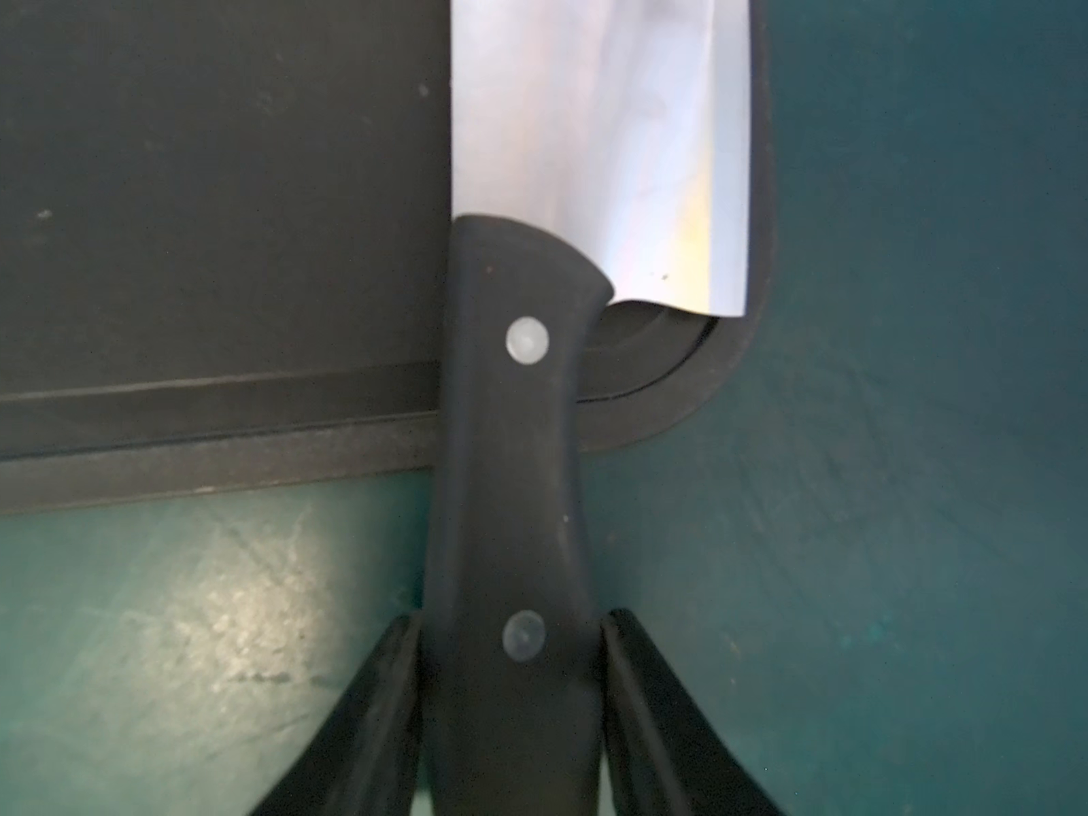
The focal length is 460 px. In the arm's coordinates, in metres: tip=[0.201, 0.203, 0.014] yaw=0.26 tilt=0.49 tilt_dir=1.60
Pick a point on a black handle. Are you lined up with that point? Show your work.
Black handle: at (512, 715)
Going straight down, the gripper lands at: (501, 655)
Offset right in the image ≈ -0.001 m
Offset up in the image ≈ -0.001 m
Image right, in the arm's axes = (cos(yaw), sin(yaw)) = (cos(0.26), sin(0.26)) = (0.966, 0.257)
Image up, in the arm's axes = (-sin(yaw), cos(yaw)) = (-0.257, 0.966)
Move = offset right · image right + offset up · image up = -0.001 · (0.966, 0.257) + (-0.001) · (-0.257, 0.966) = (-0.001, -0.001) m
Goal = tip + move = (0.201, 0.203) + (-0.001, -0.001) = (0.200, 0.202) m
Distance to move = √((-0.001)² + (-0.001)²) = 0.001 m
Lined up (within 0.02 m)? 0.001 < 0.02, so yes
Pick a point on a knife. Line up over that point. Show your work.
Knife: at (598, 92)
Going straight down, the gripper lands at: (501, 655)
Offset right in the image ≈ 0.019 m
Offset up in the image ≈ 0.111 m
Image right, in the arm's axes = (cos(yaw), sin(yaw)) = (cos(0.26), sin(0.26)) = (0.966, 0.257)
Image up, in the arm's axes = (-sin(yaw), cos(yaw)) = (-0.257, 0.966)
Move = offset right · image right + offset up · image up = 0.019 · (0.966, 0.257) + 0.111 · (-0.257, 0.966) = (-0.010, 0.112) m
Goal = tip + move = (0.201, 0.203) + (-0.010, 0.112) = (0.191, 0.315) m
Distance to move = √((-0.010)² + 0.112²) = 0.112 m
Lined up before the move (within 0.02 m)? 0.112 ≥ 0.02, so no
